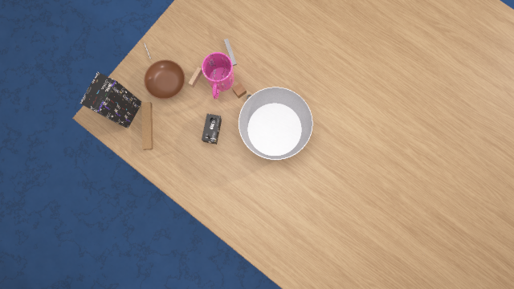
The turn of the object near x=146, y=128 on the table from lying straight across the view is 86 degrees.
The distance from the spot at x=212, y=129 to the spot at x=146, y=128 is 19.2 centimetres.
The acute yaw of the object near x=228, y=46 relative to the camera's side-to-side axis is 71 degrees.
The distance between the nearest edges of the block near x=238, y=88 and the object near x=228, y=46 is 6.4 centimetres.
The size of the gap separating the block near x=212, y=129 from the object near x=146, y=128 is 14.6 centimetres.
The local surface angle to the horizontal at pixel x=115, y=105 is 90 degrees.
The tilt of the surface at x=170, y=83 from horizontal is 0 degrees.
